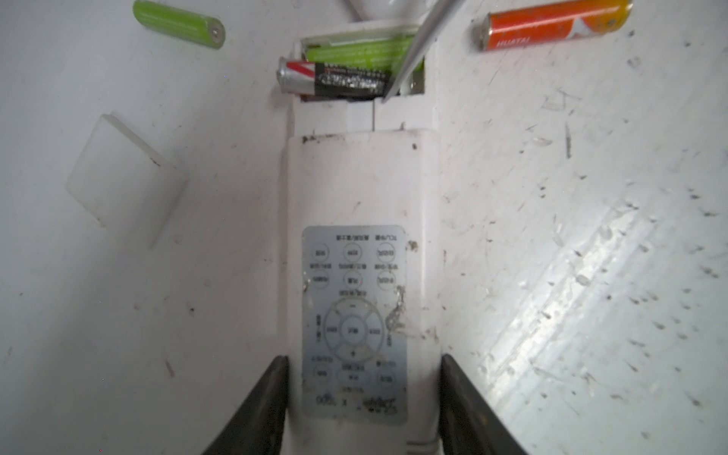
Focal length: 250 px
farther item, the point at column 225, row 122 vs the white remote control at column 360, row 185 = point at column 225, row 122
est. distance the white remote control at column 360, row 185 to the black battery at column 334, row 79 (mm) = 35
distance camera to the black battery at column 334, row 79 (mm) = 86
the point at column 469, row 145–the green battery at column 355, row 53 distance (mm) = 52
